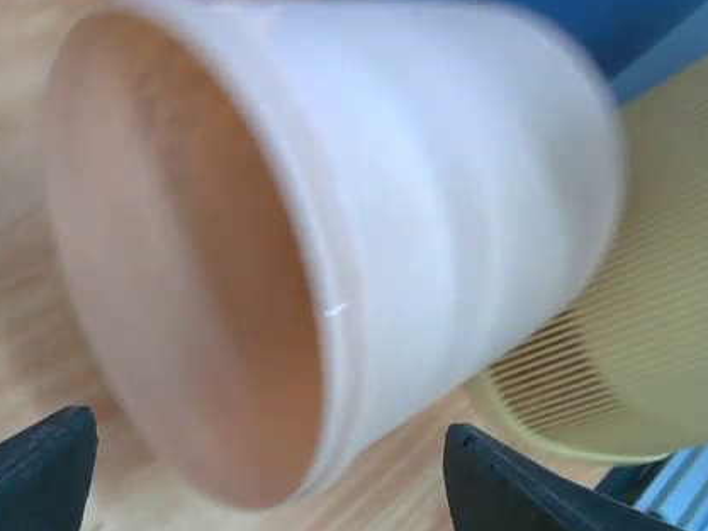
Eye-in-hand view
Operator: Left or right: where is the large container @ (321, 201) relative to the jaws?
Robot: To bring the tool in line with the large container @ (321, 201), nudge it right.
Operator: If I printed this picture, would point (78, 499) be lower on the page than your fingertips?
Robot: Yes.
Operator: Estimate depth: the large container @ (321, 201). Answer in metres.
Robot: The depth at the large container @ (321, 201) is 0.212 meters.
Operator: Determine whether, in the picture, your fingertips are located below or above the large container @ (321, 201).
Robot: In the picture, the fingertips are below the large container @ (321, 201).
